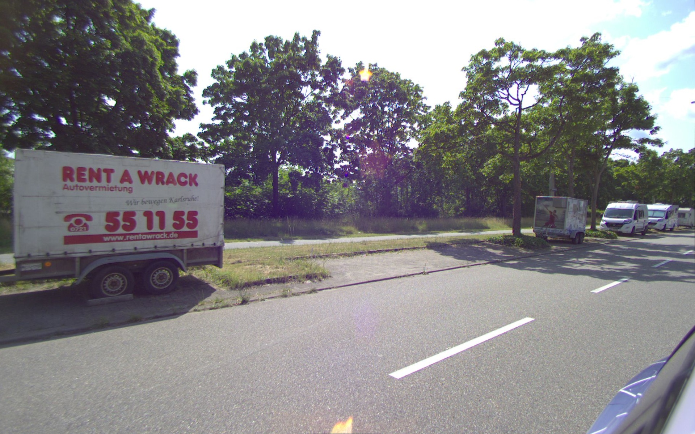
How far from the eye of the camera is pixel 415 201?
39342 millimetres

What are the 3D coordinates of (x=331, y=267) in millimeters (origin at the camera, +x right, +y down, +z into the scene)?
(-297, 1367, 9398)

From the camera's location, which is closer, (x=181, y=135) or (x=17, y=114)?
(x=17, y=114)

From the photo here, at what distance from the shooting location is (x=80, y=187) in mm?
5605

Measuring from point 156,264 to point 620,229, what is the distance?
31108 millimetres

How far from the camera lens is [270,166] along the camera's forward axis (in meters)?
26.0

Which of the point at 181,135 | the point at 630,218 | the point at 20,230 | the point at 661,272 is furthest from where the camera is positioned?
the point at 630,218

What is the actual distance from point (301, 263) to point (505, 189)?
45.2 meters

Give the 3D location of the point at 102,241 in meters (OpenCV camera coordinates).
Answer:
(-3.90, 0.45, 5.82)

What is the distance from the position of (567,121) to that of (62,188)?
19382mm

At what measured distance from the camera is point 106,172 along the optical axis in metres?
5.81

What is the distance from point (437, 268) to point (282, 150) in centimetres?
1734

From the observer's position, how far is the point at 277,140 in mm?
20890

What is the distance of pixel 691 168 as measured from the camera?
39.4m

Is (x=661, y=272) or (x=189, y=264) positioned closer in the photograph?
(x=189, y=264)

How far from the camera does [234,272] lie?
7.79 metres

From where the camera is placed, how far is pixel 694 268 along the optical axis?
33.6ft

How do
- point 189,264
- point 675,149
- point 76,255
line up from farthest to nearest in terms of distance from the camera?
point 675,149 → point 189,264 → point 76,255

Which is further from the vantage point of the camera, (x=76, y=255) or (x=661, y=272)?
(x=661, y=272)

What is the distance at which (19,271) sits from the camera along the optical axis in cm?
516

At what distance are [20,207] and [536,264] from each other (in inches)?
480

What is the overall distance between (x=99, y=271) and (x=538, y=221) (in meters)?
19.7

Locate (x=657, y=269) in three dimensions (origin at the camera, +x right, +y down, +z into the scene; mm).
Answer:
(8946, 1563, 10201)
